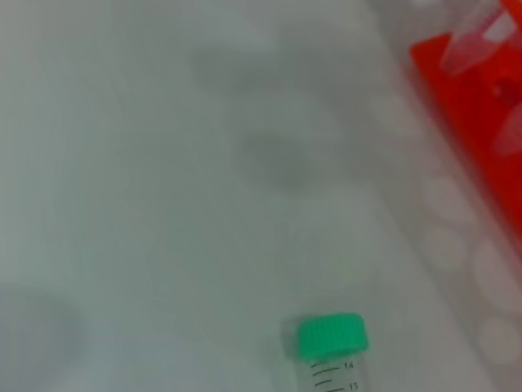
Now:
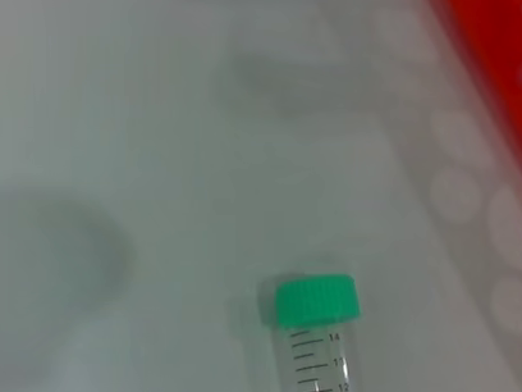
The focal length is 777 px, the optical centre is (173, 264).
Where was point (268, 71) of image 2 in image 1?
[282, 146]
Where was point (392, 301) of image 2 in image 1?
[394, 337]
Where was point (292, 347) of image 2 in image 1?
[313, 376]
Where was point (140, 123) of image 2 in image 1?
[178, 191]
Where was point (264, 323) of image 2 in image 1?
[287, 355]
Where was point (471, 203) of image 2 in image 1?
[458, 253]
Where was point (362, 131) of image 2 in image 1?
[363, 194]
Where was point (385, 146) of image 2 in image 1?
[383, 207]
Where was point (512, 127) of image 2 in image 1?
[489, 189]
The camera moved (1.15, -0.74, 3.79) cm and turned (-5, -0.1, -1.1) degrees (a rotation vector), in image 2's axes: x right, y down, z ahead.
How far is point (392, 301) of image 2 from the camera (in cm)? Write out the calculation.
Same point in image 1: (394, 337)
Lens distortion: small
With the camera's turn undone = (394, 337) rotated by (5, 0.1, 1.1) degrees = (394, 273)
Shift in y = 273 - 301 = -28 px
Pixels from centre = 273 - 264 = 9 px
Depth = (focal length * move down - pixels from centre * move ahead) / shift = (777 * (-0.74) - 9 * 3.79) / (-28) = (-574.98 - 34.11) / (-28) = -609.09 / (-28) = 21.8 cm
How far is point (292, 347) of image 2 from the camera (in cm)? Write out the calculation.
Same point in image 1: (313, 376)
Lens distortion: small
With the camera's turn undone = (313, 376) rotated by (5, 0.1, 1.1) degrees = (312, 310)
Shift in y = 310 - 347 = -37 px
Pixels from centre = 310 - 264 = 46 px
Depth = (focal length * move down - pixels from centre * move ahead) / shift = (777 * (-0.74) - 46 * 3.79) / (-37) = (-574.98 - 174.34) / (-37) = -749.32 / (-37) = 20.3 cm
